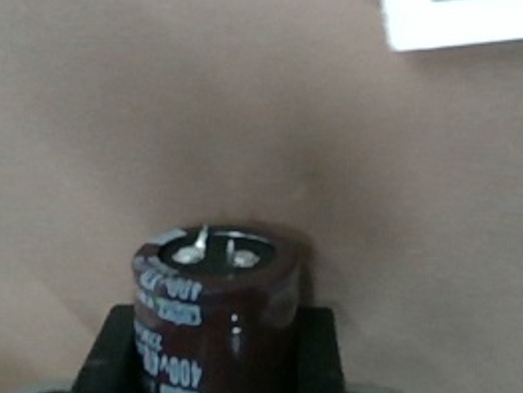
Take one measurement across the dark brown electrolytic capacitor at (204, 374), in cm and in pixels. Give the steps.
Actual size ~ 2.7 cm
Opposite edges: (142, 374), (294, 374)
Size in the image = 294 - 142 = 152 px
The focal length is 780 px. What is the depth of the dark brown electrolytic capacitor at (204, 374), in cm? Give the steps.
Depth = focal length * actual size / size in the image = 780 * 2.7 / 152 = 13.9 cm
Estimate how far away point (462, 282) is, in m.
0.157
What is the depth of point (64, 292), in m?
0.169
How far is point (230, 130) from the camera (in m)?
0.158
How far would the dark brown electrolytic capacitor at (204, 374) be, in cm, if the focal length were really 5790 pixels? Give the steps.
Depth = focal length * actual size / size in the image = 5790 * 2.7 / 152 = 102.8 cm
